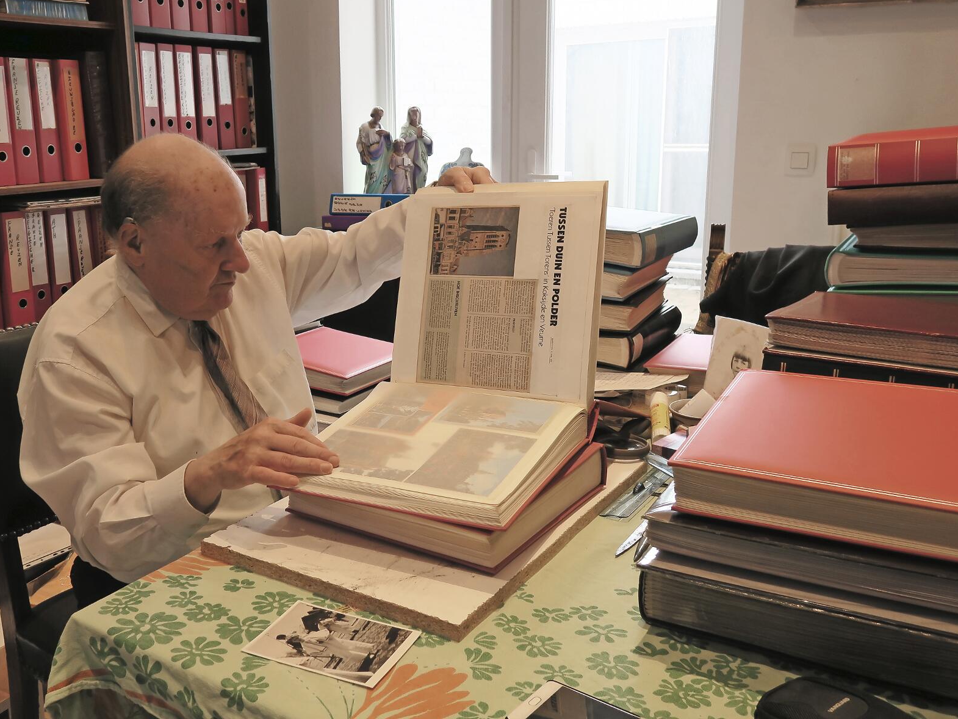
**Hey, which is nearer the camera, the black and white photograph on table at (334, 644) or the virgin mary statue at (417, 146)? Answer in JSON.**
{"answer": "black and white photograph on table"}

**Hey, which is nearer the camera, the surface at (403, 589) or the surface at (430, 225)? Answer in JSON.**
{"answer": "surface at (403, 589)"}

**Hey, which is nearer the camera, the surface at (680, 280) or the surface at (365, 572)? Answer in JSON.**
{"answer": "surface at (365, 572)"}

